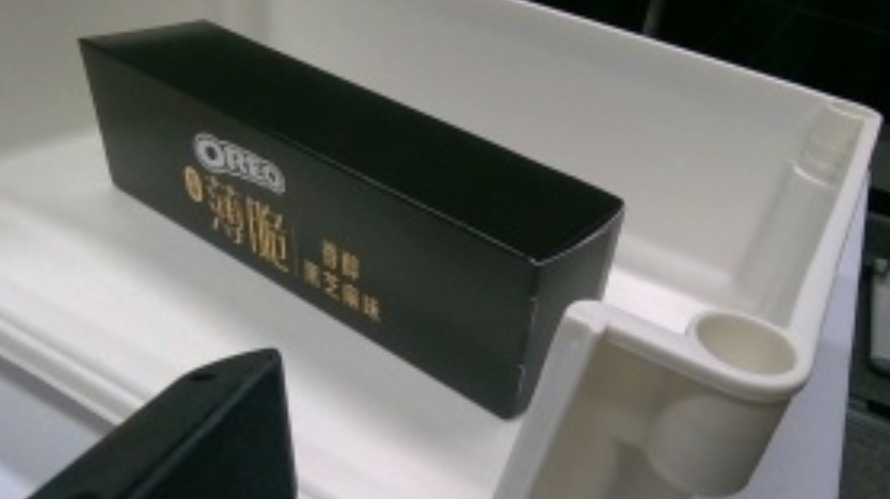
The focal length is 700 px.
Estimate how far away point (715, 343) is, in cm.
11.0
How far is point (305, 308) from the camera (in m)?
0.224
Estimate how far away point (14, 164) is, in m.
0.261
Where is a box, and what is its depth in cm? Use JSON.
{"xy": [356, 209], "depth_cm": 19.1}
